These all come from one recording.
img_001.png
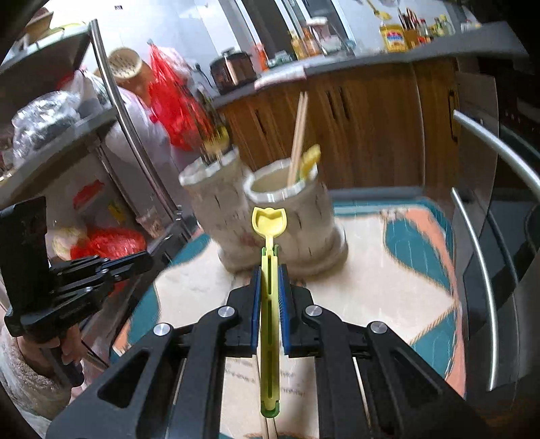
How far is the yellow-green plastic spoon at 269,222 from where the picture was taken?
15.2 cm

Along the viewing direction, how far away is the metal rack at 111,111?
39.7 cm

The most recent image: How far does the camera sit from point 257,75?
110.6 cm

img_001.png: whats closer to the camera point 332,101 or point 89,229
point 89,229

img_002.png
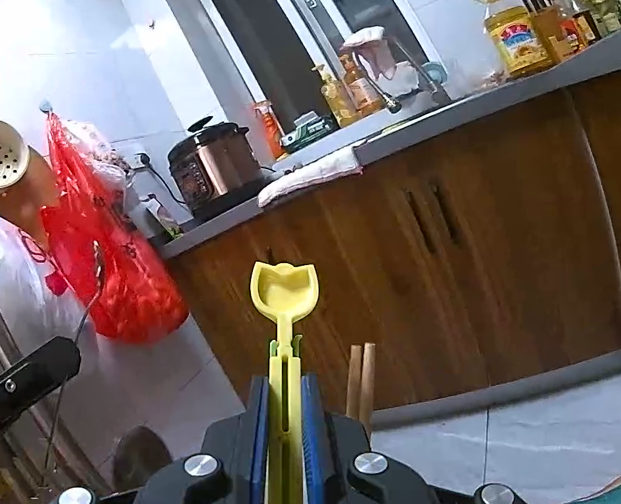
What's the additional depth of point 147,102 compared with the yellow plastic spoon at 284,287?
124.8 cm

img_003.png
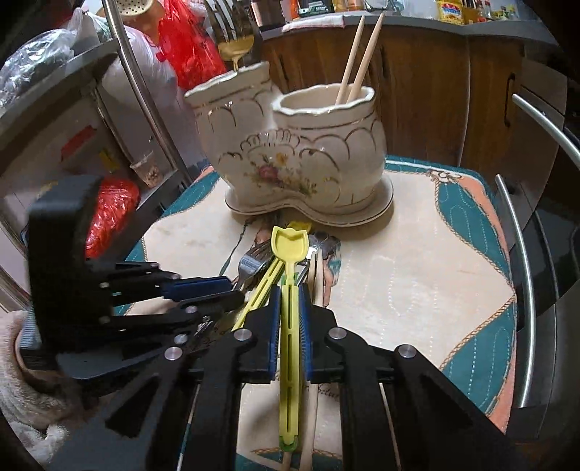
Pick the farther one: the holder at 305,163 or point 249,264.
point 249,264

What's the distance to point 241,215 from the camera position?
25.7 cm

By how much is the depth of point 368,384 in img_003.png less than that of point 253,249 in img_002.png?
103.6 cm

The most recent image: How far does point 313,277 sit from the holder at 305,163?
9.0 cm

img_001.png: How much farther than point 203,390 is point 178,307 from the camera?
23.1 cm

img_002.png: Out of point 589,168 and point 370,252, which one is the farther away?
point 370,252

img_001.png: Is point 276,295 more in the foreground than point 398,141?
yes

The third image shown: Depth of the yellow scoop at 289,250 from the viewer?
14.2 cm

